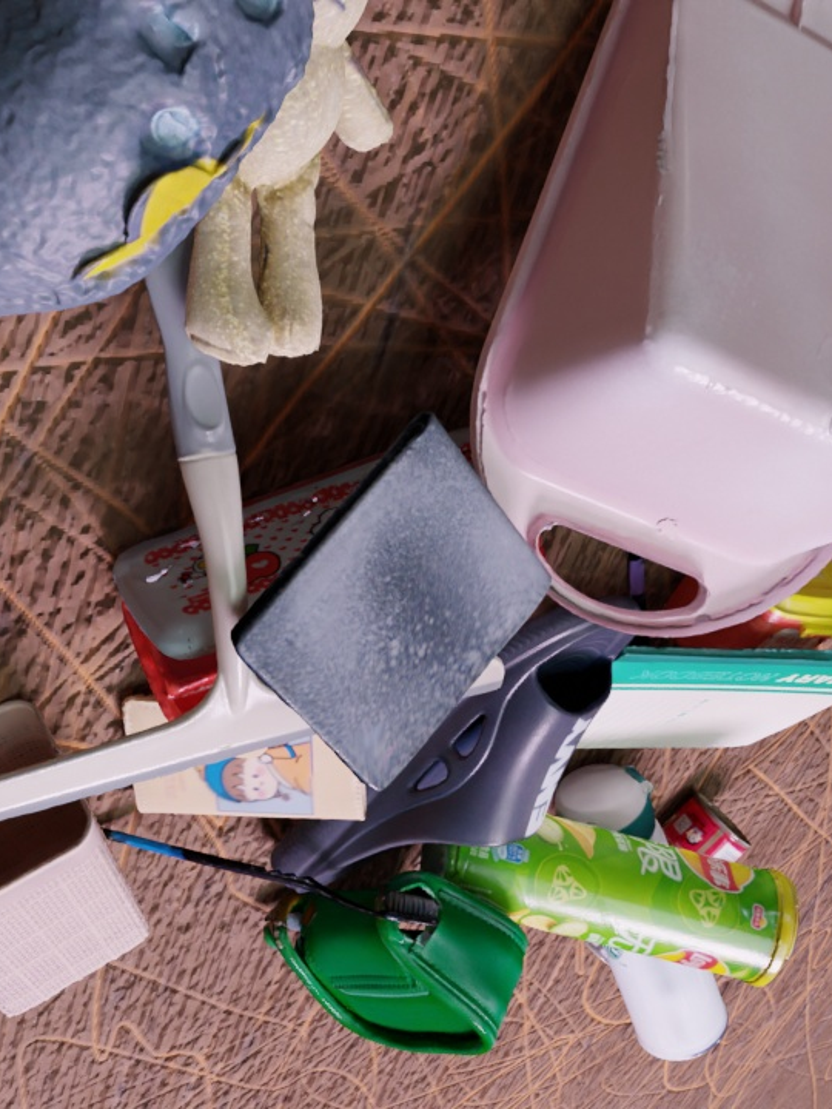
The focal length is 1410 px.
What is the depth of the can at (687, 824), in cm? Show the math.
Edges: (561, 805), (739, 885)
True size parallel to the image plane ~ 14.1 cm
Apparent size = sqrt((739 - 561)**2 + (885 - 805)**2) = 195 px
Depth = focal length * true size / apparent size = 1410 * 14.1 / 195 = 102.0 cm
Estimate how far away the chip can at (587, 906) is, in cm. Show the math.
Edges: (423, 849), (795, 942)
True size parallel to the image plane ~ 23.1 cm
Apparent size = sqrt((795 - 423)**2 + (942 - 849)**2) = 383 px
Depth = focal length * true size / apparent size = 1410 * 23.1 / 383 = 85.0 cm
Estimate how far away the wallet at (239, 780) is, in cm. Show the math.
Edges: (133, 786), (366, 795)
True size parallel to the image plane ~ 11.4 cm
Apparent size = sqrt((366 - 133)**2 + (795 - 786)**2) = 233 px
Depth = focal length * true size / apparent size = 1410 * 11.4 / 233 = 69.0 cm
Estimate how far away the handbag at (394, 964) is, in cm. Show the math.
Edges: (266, 942), (528, 942)
True size parallel to the image plane ~ 15.1 cm
Apparent size = 528 - 266 = 262 px
Depth = focal length * true size / apparent size = 1410 * 15.1 / 262 = 81.3 cm
